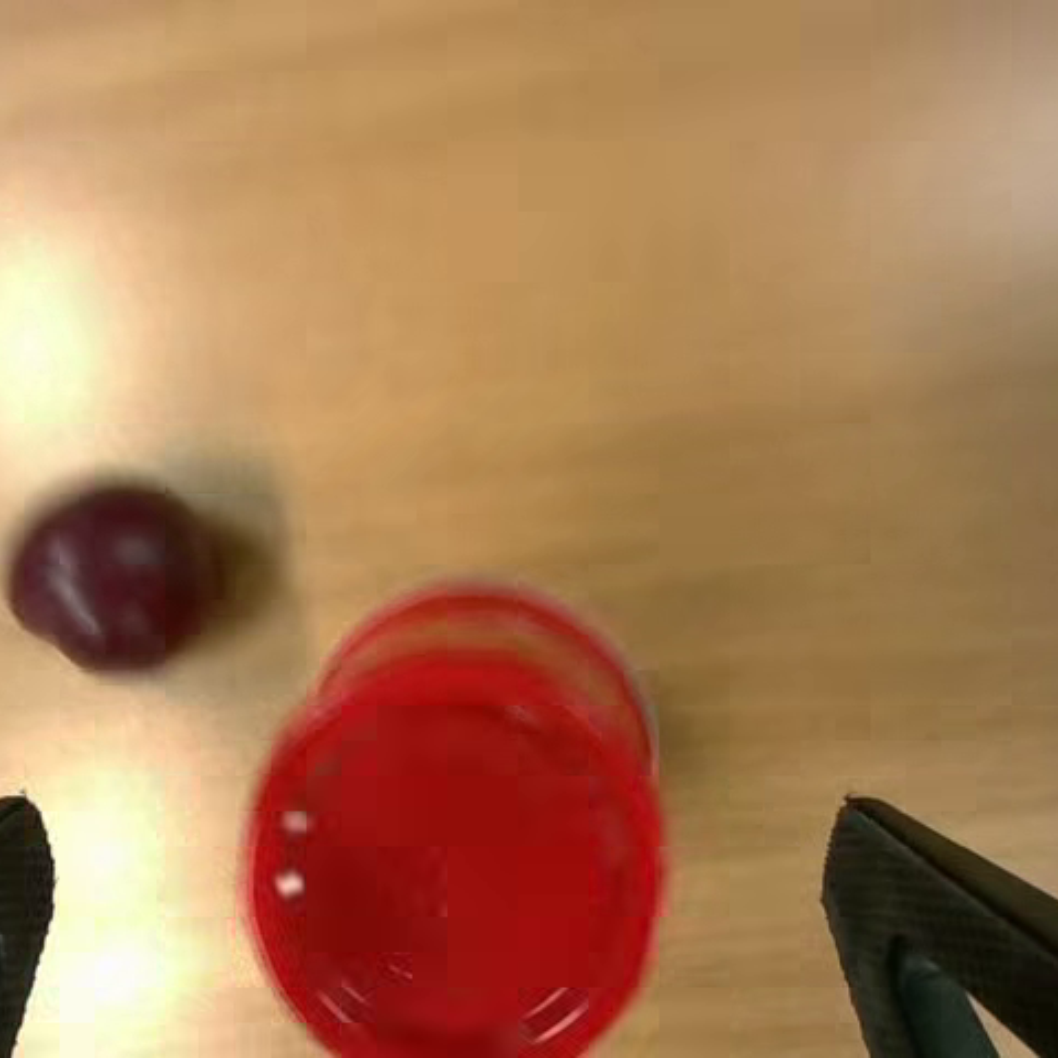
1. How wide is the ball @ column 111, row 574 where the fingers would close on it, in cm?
about 5.1 centimeters
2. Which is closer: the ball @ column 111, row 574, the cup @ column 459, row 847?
the cup
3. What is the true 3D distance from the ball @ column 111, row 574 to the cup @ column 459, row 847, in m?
about 0.124 meters
